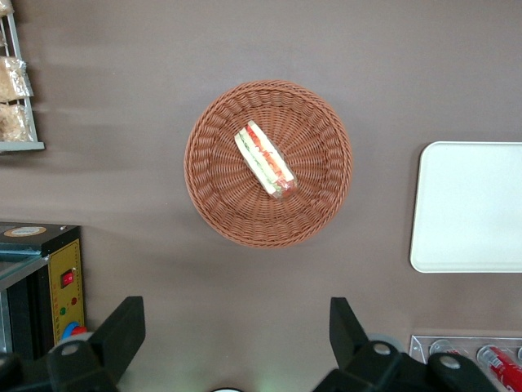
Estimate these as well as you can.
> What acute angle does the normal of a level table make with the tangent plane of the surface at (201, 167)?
32°
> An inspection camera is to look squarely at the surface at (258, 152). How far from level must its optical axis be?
47°
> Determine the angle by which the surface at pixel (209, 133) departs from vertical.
31°
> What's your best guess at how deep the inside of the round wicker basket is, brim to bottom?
1.8 inches
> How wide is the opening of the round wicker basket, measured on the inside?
10.9 inches
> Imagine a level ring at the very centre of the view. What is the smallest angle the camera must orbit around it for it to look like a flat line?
80°
